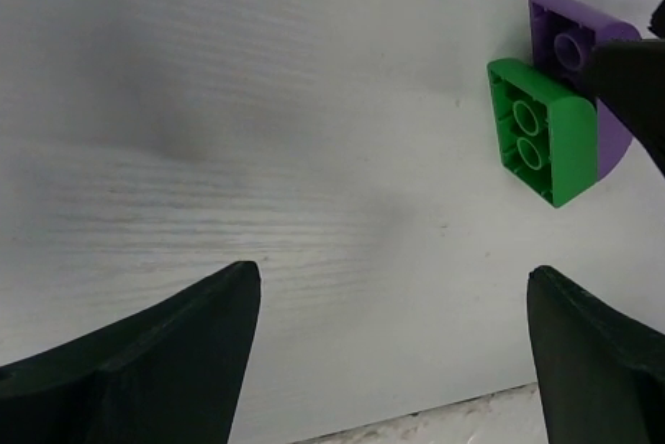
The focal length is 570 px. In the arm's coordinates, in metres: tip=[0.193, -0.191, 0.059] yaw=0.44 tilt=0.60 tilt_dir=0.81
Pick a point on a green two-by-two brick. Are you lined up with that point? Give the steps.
Green two-by-two brick: pixel (546, 123)
Where the gripper would land if it went straight down: (317, 189)
Gap right in the picture ≈ 0.069 m
Gap up in the picture ≈ 0.016 m
Picture right, in the arm's axes = (cos(yaw), sin(yaw)) = (cos(0.44), sin(0.44)) = (0.905, 0.426)
Picture up, in the arm's axes = (-sin(yaw), cos(yaw)) = (-0.426, 0.905)
Move = gap right × picture right + gap up × picture up = 0.069 × (0.905, 0.426) + 0.016 × (-0.426, 0.905) = (0.056, 0.044) m
Goal = tip + move = (0.193, -0.191) + (0.056, 0.044) = (0.249, -0.147) m
Length of the move = √(0.056² + 0.044²) = 0.071 m
Lined up (within 0.02 m)? 0.071 ≥ 0.02, so no
